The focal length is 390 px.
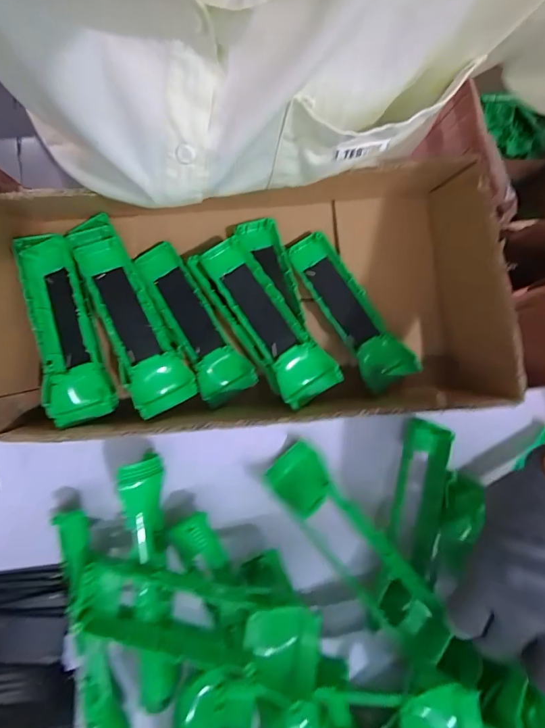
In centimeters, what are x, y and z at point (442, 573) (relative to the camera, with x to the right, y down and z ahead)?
(12.8, 15.5, 34.5)

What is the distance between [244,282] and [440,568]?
281 millimetres

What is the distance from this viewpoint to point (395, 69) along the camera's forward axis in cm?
18.2

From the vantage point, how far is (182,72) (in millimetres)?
184

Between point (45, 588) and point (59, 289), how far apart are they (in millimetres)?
242

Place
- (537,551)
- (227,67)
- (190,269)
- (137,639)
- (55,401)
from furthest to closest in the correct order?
(190,269) > (55,401) > (137,639) > (537,551) > (227,67)

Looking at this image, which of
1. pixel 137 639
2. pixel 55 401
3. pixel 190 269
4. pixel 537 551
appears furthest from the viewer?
pixel 190 269

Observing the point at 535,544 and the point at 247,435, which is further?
the point at 247,435

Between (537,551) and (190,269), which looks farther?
(190,269)

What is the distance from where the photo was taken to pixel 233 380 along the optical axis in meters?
0.38

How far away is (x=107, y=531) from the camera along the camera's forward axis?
33.8 cm

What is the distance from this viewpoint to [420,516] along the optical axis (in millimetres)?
368

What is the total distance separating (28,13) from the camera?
14.9 centimetres

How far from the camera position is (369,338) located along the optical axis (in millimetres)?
393

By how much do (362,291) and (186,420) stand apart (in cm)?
20.4

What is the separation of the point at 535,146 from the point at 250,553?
110.1cm

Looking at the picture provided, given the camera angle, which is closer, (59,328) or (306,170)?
(306,170)

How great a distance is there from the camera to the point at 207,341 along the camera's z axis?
41.7 cm

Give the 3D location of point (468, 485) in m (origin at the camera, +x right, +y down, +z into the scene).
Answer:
(0.170, 0.101, 0.386)

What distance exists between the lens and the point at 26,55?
0.16m

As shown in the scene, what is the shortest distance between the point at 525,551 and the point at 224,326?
0.26 m

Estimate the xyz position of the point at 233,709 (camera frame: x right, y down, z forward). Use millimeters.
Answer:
(-29, 218, 293)

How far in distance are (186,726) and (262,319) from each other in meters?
0.31
